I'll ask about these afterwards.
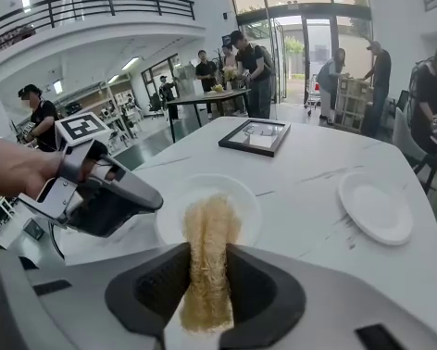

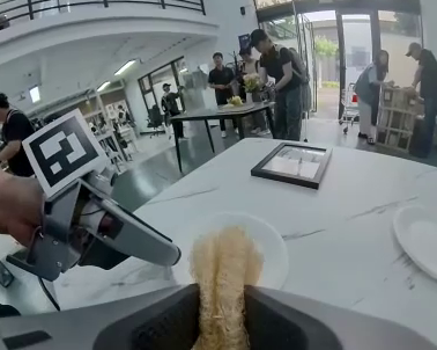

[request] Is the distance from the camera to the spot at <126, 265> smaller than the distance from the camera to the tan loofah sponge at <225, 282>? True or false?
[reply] false
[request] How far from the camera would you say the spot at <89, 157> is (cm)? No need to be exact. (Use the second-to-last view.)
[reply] Seen from the camera, the spot at <89, 157> lies at a depth of 14 cm.
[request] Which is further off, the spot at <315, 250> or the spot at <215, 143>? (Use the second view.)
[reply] Ranking the spot at <315, 250> and the spot at <215, 143> by depth, the farther comes out as the spot at <215, 143>.
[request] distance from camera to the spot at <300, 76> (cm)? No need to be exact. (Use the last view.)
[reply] Looking through the camera, the spot at <300, 76> is about 173 cm away.
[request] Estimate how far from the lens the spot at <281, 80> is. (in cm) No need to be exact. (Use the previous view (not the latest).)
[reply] The distance from the camera to the spot at <281, 80> is 337 cm.
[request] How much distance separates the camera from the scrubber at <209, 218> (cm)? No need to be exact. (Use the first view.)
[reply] The scrubber at <209, 218> lies at roughly 11 cm from the camera.
